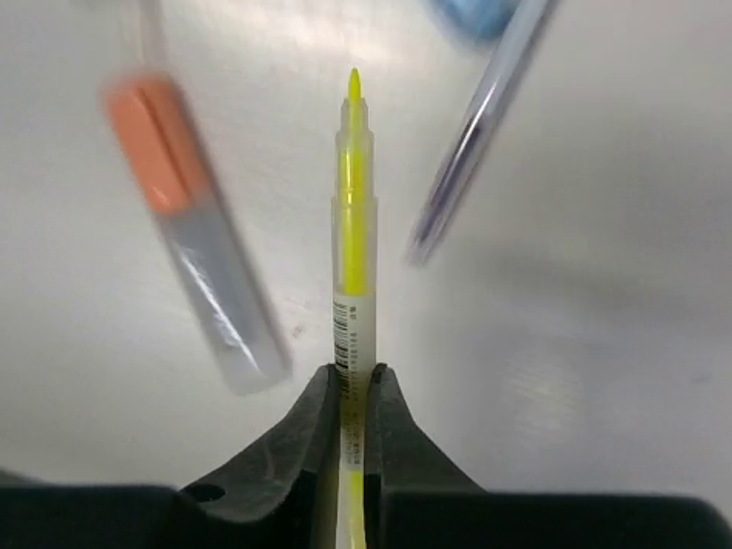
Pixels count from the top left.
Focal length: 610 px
### Tell me how wide the orange marker near (148, 117) is.
0.9 in

### how big is the orange marker near (148, 117) lengthwise
Options: 3.4 in | 4.9 in | 6.9 in | 2.4 in
4.9 in

### What distance separates the orange marker near (148, 117) from the yellow pen near (355, 205)?
Options: 4.4 in | 3.1 in | 2.2 in | 6.3 in
4.4 in

### please estimate depth for the orange marker near (148, 117)
Options: 3.8 in | 1.8 in | 16.9 in | 8.0 in
8.0 in

